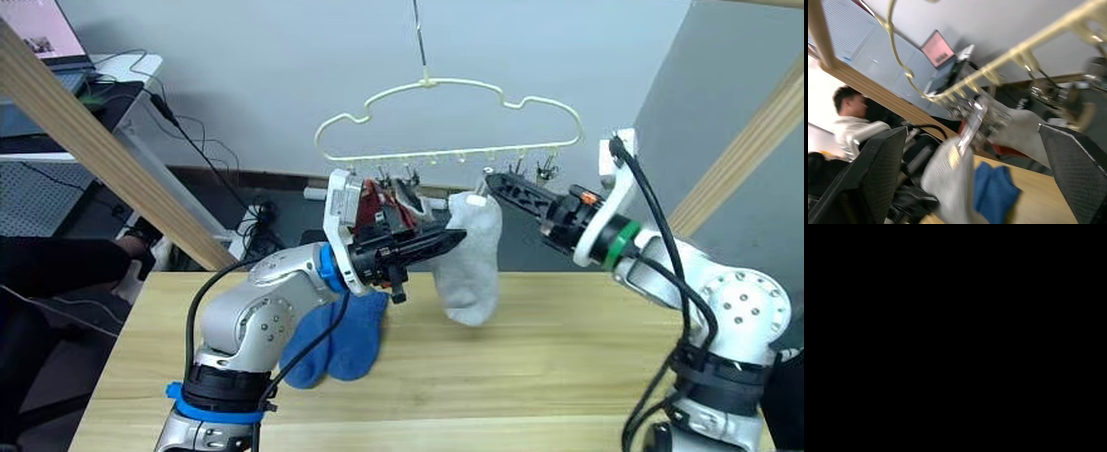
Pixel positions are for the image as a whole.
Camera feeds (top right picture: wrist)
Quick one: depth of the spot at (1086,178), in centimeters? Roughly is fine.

Looks like 7 centimeters.

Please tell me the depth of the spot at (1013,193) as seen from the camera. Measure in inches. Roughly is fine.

That's 16 inches.

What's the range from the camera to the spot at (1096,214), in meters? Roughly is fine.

It's roughly 0.06 meters from the lens.

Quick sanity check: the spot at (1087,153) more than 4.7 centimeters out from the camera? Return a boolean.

True

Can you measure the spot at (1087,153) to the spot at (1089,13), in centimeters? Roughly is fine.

About 11 centimeters, straight-line.

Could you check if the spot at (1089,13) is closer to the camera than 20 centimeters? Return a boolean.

True

